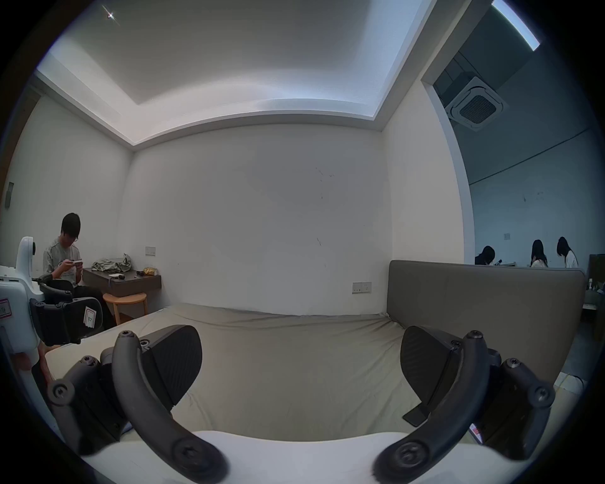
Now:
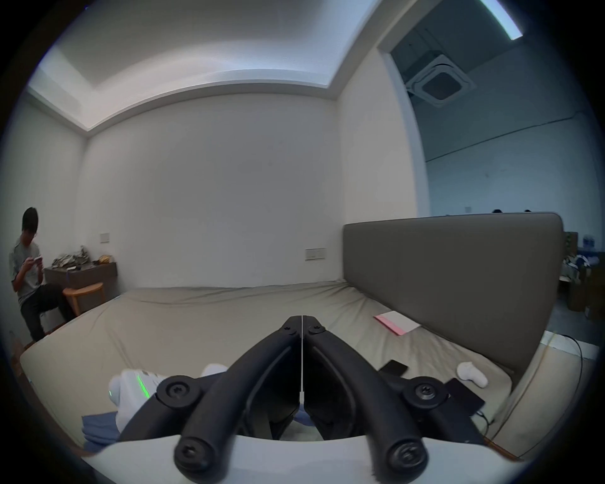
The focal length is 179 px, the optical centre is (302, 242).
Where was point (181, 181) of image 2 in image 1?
[233, 208]
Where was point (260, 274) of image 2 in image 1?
[306, 304]
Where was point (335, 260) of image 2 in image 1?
[379, 294]
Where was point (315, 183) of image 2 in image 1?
[364, 218]
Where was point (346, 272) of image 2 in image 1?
[389, 307]
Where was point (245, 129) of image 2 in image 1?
[296, 160]
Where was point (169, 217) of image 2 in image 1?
[220, 241]
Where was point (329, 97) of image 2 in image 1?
[375, 128]
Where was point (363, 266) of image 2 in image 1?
[407, 304]
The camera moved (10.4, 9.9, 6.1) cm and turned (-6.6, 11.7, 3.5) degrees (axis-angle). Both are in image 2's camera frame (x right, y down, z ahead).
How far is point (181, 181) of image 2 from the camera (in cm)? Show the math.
In image 1: (233, 208)
Lens distortion: too large to triangulate
Depth by eye ≈ 125.5 cm
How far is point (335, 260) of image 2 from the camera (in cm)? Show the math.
In image 1: (379, 294)
Lens distortion: too large to triangulate
Depth by eye ≈ 156.8 cm
